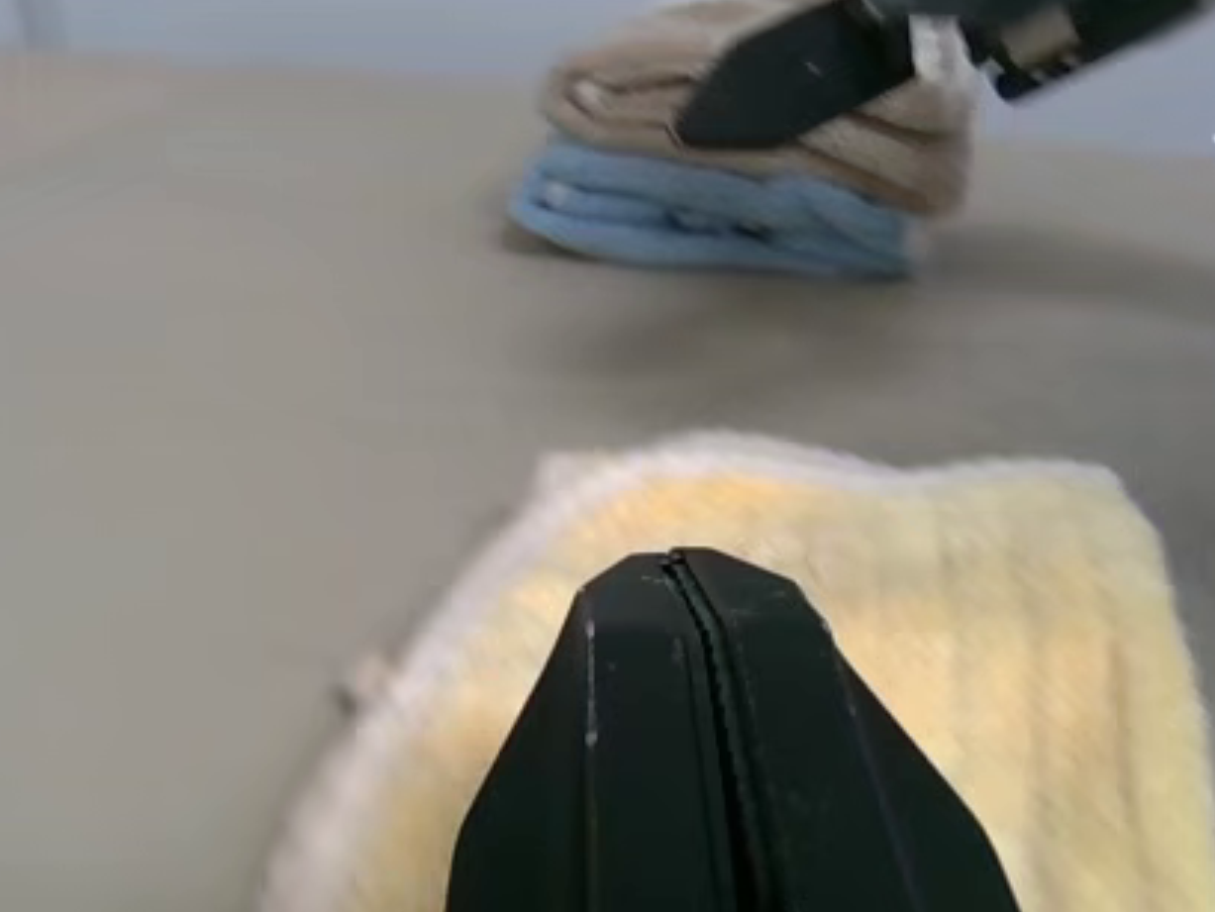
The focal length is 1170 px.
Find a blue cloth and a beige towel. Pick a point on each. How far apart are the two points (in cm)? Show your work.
Blue cloth: pixel (637, 209), depth ≈ 41.2 cm
Beige towel: pixel (616, 90), depth ≈ 39.9 cm
Offset in the image plane ≈ 3.9 cm
Depth offset = 41.2 − 39.9 = 1.3 cm
Straight-line distance = √(offset in the image plane² + depth offset²) = √(3.9² + 1.3²) = 4.1 cm
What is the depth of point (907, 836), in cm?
6.4
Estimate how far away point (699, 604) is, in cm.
8.2
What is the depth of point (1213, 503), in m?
0.29
